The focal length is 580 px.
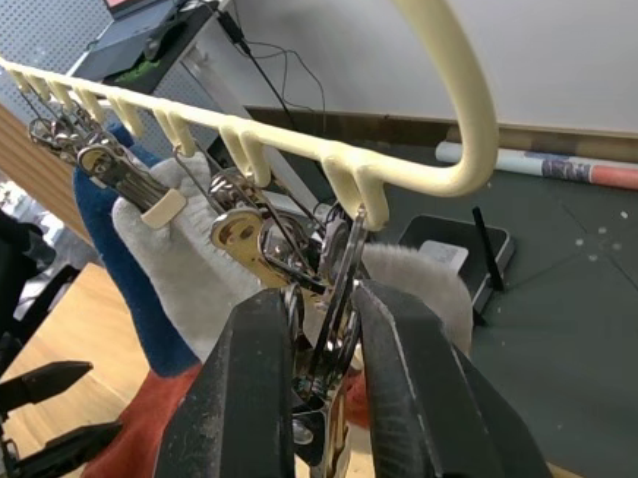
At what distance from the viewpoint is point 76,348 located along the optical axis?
23.26 inches

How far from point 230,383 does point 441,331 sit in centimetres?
3.0

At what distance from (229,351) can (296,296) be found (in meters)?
0.027

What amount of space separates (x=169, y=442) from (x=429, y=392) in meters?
0.031

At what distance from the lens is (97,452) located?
0.422 meters

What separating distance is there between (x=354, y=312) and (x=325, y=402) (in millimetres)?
21

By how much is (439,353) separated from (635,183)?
4.142ft

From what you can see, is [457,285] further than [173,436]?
Yes

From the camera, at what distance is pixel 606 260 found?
1.101 metres

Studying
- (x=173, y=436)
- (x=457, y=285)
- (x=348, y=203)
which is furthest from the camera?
(x=457, y=285)

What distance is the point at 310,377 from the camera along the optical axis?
10.9 cm

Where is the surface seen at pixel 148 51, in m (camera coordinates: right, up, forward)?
(-0.341, 0.374, 1.117)

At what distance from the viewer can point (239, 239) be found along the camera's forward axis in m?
0.120

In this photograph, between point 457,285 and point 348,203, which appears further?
point 457,285

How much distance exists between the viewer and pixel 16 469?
0.369m

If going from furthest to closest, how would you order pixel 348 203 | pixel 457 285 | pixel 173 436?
1. pixel 457 285
2. pixel 348 203
3. pixel 173 436

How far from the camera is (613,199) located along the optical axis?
1178mm

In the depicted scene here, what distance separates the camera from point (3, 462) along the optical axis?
36.1 cm

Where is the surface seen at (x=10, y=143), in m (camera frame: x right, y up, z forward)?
(-0.265, 0.082, 0.468)

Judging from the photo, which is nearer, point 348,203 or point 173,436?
point 173,436

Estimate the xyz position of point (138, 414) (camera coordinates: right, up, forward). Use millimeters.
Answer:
(-147, -143, 451)

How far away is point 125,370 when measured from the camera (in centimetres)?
52.7
